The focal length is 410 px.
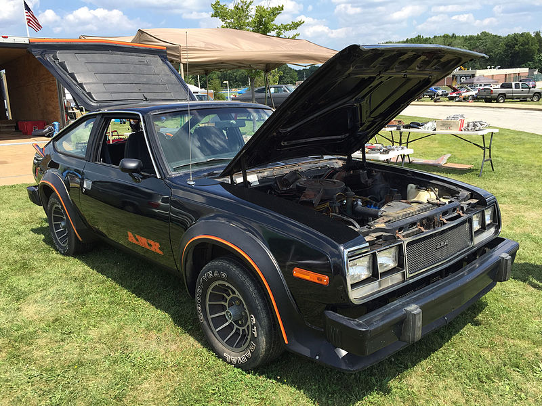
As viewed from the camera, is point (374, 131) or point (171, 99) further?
point (171, 99)

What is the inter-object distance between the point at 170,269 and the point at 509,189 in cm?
633

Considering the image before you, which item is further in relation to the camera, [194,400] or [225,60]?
[225,60]

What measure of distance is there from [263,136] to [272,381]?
5.02ft

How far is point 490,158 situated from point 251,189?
7.48 meters

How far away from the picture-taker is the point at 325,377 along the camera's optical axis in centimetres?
253

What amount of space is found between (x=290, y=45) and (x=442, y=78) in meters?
9.99

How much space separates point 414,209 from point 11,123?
72.5 feet

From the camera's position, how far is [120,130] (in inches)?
553

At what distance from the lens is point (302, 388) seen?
2.46 metres

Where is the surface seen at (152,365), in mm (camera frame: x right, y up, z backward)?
(-795, -1084, -2715)

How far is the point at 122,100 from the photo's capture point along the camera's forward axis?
219 inches

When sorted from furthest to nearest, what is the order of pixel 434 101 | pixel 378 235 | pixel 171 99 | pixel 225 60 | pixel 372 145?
1. pixel 434 101
2. pixel 225 60
3. pixel 372 145
4. pixel 171 99
5. pixel 378 235

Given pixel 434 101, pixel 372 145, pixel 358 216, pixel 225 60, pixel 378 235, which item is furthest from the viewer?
pixel 434 101

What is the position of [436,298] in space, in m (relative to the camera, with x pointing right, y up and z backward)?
(0.92, -0.53, -2.25)

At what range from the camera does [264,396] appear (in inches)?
94.6

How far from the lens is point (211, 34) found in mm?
11398

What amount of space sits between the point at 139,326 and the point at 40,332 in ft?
2.47

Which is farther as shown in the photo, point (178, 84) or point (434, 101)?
point (434, 101)

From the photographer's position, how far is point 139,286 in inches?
150

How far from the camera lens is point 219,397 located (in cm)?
240

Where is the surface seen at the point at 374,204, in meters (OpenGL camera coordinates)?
(0.79, -0.01, -3.11)

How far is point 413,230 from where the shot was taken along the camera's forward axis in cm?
245
